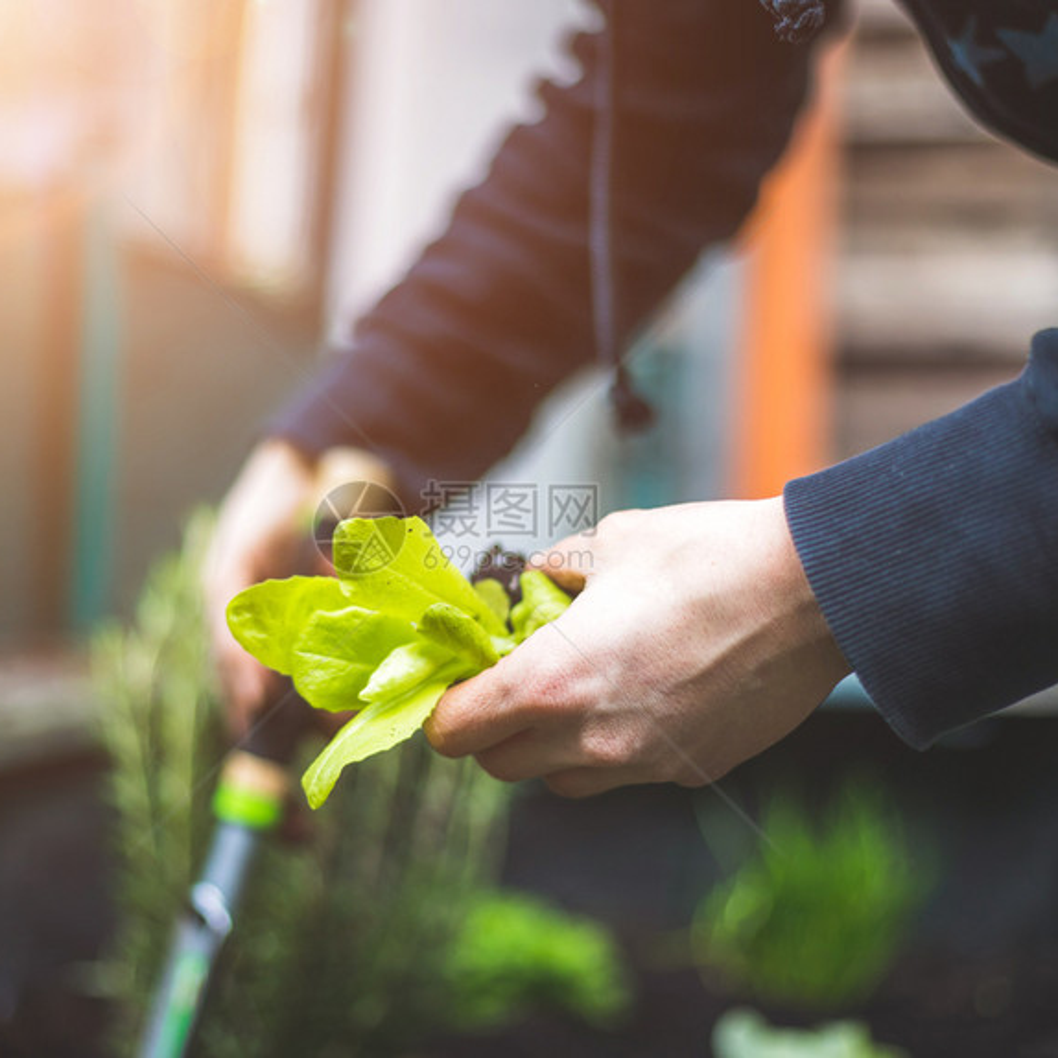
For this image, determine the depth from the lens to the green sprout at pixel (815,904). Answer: 0.760 metres.
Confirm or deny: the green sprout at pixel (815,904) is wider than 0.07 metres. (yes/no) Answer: Yes.
